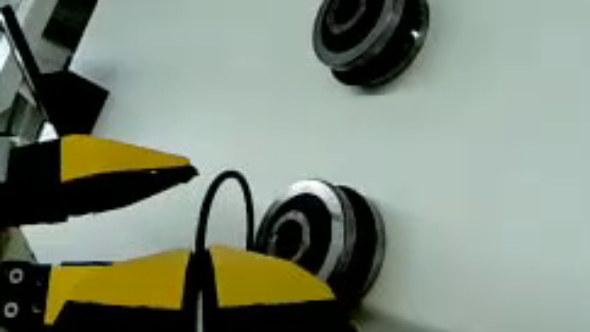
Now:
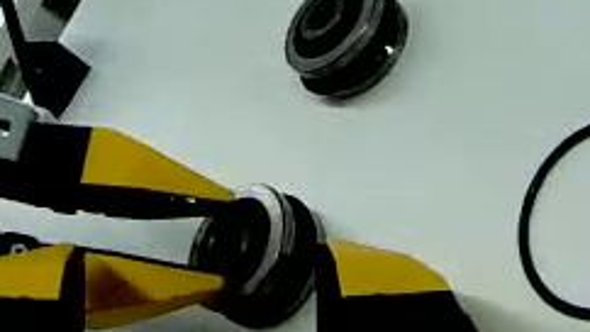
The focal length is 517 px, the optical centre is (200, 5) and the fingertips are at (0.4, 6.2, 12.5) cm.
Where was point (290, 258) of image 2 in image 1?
[355, 246]
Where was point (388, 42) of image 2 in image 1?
[413, 28]
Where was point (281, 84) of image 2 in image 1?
[314, 80]
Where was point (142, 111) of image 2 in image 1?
[166, 126]
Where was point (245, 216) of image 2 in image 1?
[303, 211]
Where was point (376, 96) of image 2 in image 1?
[406, 81]
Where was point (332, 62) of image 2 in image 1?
[364, 53]
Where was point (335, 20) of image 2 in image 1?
[360, 12]
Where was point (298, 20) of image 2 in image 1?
[323, 16]
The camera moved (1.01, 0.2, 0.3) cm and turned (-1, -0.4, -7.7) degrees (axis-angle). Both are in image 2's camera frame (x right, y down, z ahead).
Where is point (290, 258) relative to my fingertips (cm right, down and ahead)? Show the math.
Same point in image 1: (355, 246)
Lens distortion: too large to triangulate
Depth ≈ 12.6 cm
Right of the camera ≈ 2.4 cm
Down from the camera ≈ 6.8 cm
Offset = (right, down, depth) - fingertips = (2.4, 6.8, 12.6) - (0.4, 6.2, 12.5) = (2.0, 0.6, 0.1) cm
Between the fingers? maybe
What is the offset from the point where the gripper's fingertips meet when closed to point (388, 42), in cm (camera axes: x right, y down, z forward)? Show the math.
Same point in image 1: (413, 28)
Lens distortion: too large to triangulate
Depth ≈ 15.6 cm
Right of the camera ≈ 6.0 cm
Down from the camera ≈ 1.2 cm
Offset = (right, down, depth) - fingertips = (6.0, 1.2, 15.6) - (0.4, 6.2, 12.5) = (5.6, -5.0, 3.1) cm
Between the fingers? no
